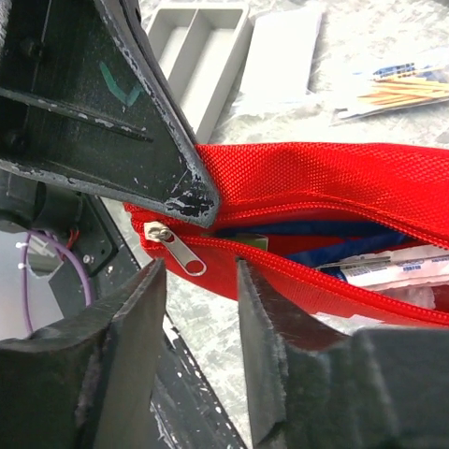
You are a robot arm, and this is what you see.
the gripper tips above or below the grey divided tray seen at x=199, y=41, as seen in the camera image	below
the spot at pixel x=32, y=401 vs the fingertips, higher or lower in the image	lower
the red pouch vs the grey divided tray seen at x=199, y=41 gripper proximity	the red pouch
